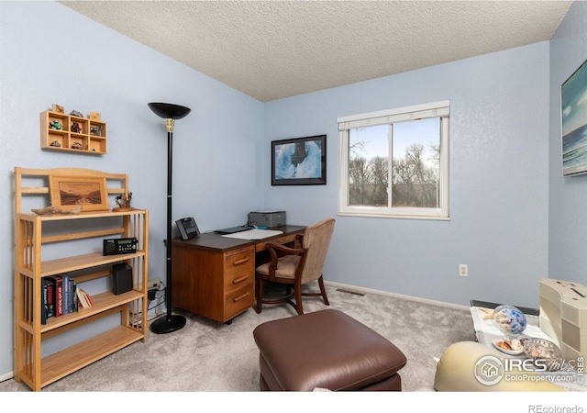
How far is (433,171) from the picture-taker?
2.82 m

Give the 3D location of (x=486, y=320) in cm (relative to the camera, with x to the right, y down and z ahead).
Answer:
(115, 68, 162)

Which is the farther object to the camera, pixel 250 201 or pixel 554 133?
pixel 250 201

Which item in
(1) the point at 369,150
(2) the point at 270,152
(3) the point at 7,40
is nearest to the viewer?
(3) the point at 7,40

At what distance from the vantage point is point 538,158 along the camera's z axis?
7.63ft

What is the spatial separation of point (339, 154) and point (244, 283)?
6.08 feet

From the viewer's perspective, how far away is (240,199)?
3.44 m

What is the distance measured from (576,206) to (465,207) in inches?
33.3

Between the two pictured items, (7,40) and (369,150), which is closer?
(7,40)

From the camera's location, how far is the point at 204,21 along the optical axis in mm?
2012

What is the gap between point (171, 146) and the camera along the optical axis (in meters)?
2.30

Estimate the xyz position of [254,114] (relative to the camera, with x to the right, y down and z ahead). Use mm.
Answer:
(-519, -1227, 3643)

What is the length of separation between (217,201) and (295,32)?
1.84 meters

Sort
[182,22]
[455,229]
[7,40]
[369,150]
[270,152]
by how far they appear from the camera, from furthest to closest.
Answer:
[270,152], [369,150], [455,229], [182,22], [7,40]

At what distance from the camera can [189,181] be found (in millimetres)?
2748

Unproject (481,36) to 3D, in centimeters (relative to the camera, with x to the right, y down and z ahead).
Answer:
(151, -137, 221)

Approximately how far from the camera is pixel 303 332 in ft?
4.51

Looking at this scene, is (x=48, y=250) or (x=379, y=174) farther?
(x=379, y=174)

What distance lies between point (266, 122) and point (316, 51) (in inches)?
58.5

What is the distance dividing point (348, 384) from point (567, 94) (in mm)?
2324

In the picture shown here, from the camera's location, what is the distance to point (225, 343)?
2.00 meters

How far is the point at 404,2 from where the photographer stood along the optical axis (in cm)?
182

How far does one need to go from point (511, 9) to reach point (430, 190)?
5.01 ft
